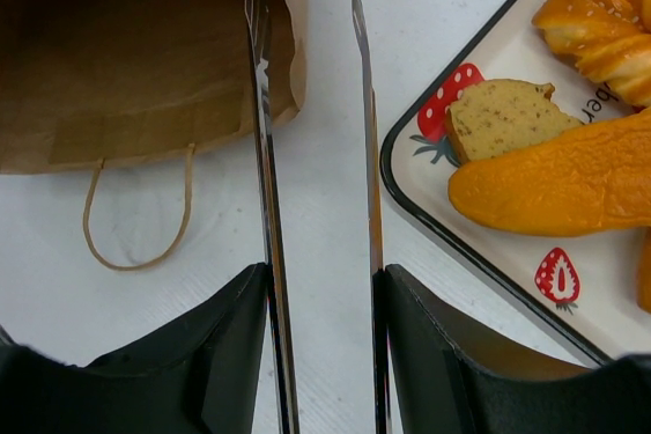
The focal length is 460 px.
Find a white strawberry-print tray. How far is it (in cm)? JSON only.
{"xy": [577, 281], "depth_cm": 31.3}
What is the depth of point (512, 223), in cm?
28.3
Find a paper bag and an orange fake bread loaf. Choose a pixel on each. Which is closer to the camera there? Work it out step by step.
Paper bag: pixel (100, 38), depth ≈ 38.4 cm
Orange fake bread loaf: pixel (615, 174), depth ≈ 25.0 cm
Compare the depths: 25.0 < 38.4
Answer: orange fake bread loaf
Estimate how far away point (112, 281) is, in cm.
34.9
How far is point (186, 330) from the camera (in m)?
0.09
